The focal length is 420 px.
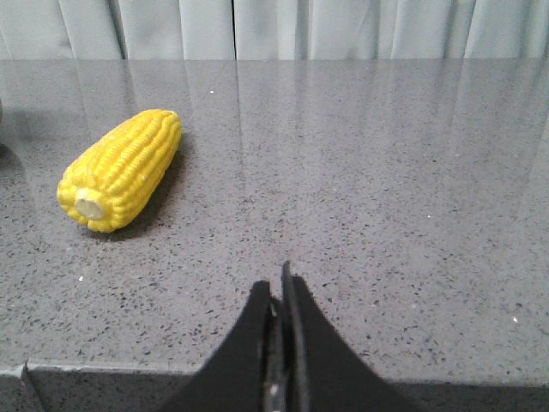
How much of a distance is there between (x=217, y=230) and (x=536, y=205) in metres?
0.23

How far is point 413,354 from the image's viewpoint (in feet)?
0.63

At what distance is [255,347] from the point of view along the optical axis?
0.08m

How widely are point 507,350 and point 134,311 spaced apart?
179 mm

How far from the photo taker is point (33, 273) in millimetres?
245

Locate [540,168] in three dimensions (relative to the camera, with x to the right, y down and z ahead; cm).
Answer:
(22.5, -2.3, 35.6)

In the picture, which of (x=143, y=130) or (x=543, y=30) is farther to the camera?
(x=543, y=30)

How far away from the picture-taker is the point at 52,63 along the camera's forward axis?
0.73m

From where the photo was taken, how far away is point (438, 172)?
35.3 centimetres

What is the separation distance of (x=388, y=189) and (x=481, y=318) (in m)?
0.14

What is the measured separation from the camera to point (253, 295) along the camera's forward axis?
0.10 meters

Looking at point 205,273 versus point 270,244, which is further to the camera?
point 270,244

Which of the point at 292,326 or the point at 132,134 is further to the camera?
the point at 132,134

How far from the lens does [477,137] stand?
1.376 feet

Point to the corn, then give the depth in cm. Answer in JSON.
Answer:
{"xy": [120, 169], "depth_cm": 26.3}

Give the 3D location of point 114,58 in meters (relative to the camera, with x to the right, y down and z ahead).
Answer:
(-0.282, -0.246, 0.762)

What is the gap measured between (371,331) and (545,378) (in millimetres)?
73

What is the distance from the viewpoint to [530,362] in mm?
188
